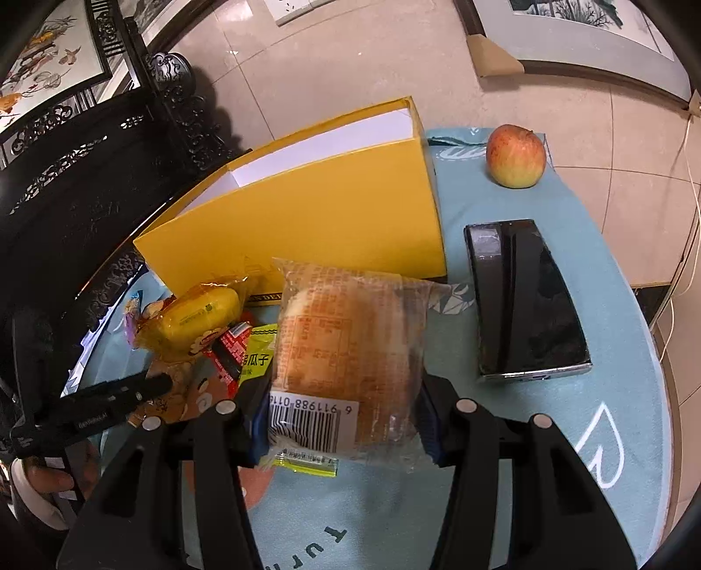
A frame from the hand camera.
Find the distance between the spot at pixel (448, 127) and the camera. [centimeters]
The estimated depth of the spot at pixel (448, 127) from the camera is 44.4 cm.
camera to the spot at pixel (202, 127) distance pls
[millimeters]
The range from the camera to the spot at pixel (202, 127) is 479 mm.
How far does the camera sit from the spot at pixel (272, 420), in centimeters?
The spot at pixel (272, 420) lies at roughly 8.7 cm from the camera.
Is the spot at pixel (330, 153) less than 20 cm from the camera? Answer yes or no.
no
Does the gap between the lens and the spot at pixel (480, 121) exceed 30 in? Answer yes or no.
no
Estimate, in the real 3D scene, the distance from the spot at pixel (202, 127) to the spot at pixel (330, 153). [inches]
The distance separating the spot at pixel (202, 127) and the spot at pixel (330, 153) is roughly 15.1 in.
